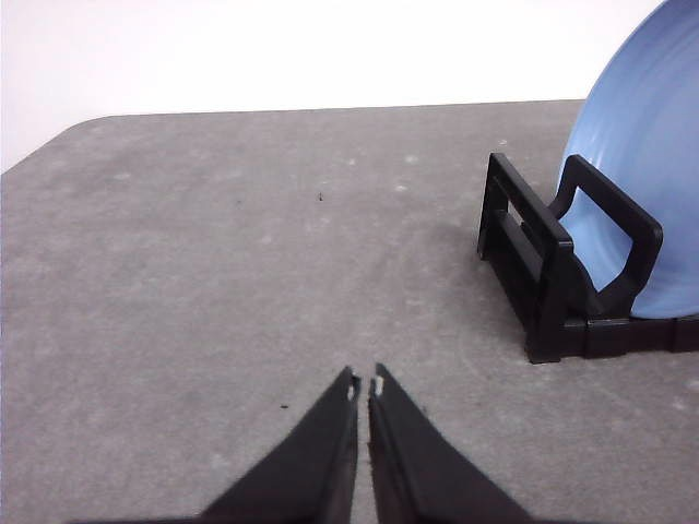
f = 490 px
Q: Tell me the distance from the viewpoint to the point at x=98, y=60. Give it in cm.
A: 66.1 cm.
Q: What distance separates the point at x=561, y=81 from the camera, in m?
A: 0.682 m.
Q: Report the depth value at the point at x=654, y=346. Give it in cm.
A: 28.3 cm.
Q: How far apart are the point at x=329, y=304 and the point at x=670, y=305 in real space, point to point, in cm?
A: 19.6 cm.
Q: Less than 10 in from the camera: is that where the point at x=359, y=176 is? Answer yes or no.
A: No.
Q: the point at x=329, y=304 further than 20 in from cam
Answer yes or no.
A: No.
